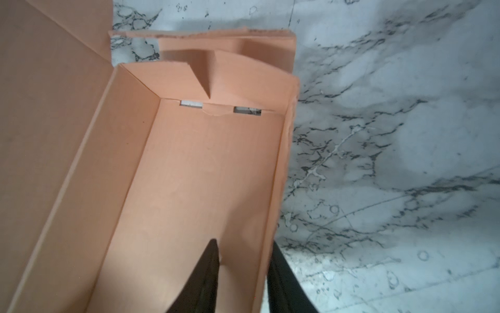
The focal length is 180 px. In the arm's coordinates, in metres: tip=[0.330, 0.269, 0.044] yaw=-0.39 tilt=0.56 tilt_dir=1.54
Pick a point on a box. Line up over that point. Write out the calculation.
Box: at (132, 175)
Where the gripper would land: (246, 247)
Error right in the image ≈ -0.086 m
Error up in the image ≈ 0.036 m
Image right, in the arm's axes = (cos(yaw), sin(yaw)) = (cos(-0.39), sin(-0.39)) = (0.925, -0.380)
Image up, in the arm's axes = (-sin(yaw), cos(yaw)) = (0.380, 0.925)
Move = error right · image right + error up · image up = -0.086 · (0.925, -0.380) + 0.036 · (0.380, 0.925) = (-0.066, 0.066) m
Target = tip + move = (0.330, 0.269) + (-0.066, 0.066) = (0.264, 0.335) m
Length of the move = √((-0.066)² + 0.066²) = 0.093 m
Lined up already (within 0.02 m)? 0.093 ≥ 0.02, so no
